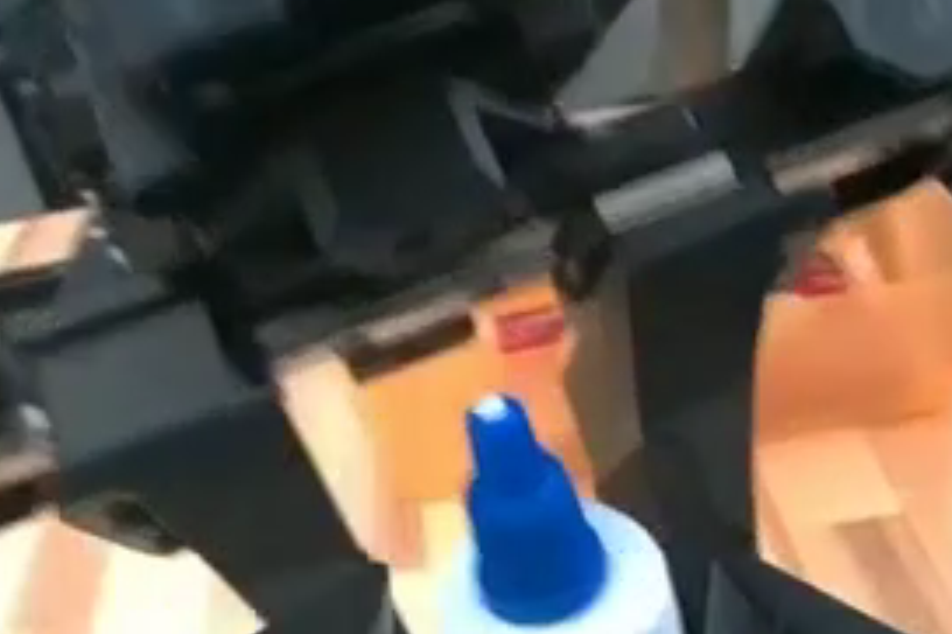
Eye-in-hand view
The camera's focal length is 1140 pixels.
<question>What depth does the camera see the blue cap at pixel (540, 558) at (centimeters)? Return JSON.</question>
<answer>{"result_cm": 11.5}</answer>
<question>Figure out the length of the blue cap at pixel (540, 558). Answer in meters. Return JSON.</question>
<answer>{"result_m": 0.023}</answer>
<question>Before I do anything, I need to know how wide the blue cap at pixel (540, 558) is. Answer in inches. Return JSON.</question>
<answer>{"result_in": 0.5}</answer>
